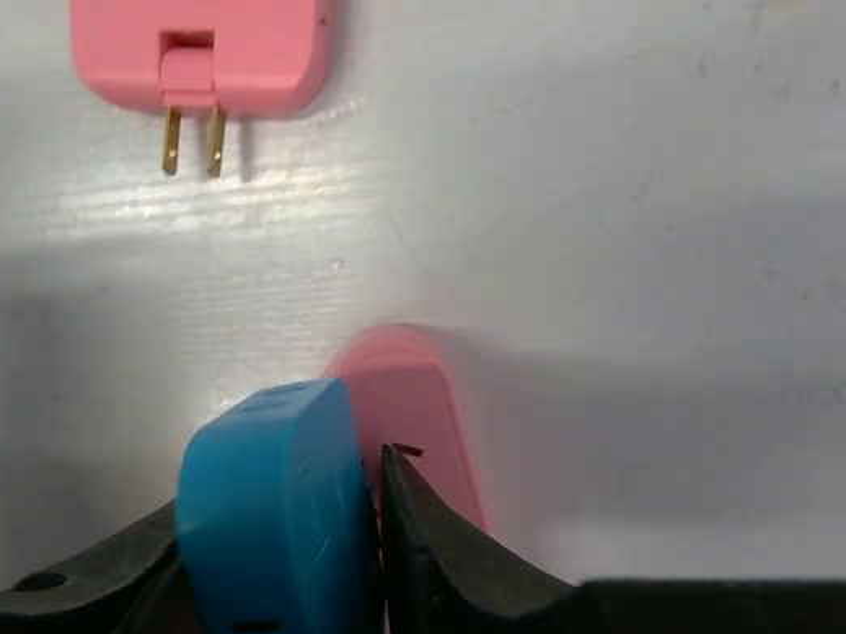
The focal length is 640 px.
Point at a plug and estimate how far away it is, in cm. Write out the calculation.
Location: (181, 57)
Endpoints: (90, 88), (320, 88)
Span in pixels = 320 - 90 = 230 px
Physical span ≈ 5.9 cm
Depth = focal length × physical span / span in pixels = 640 × 5.9 / 230 = 16.4 cm
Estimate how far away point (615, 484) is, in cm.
17.1
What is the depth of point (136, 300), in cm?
19.0
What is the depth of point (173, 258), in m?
0.184
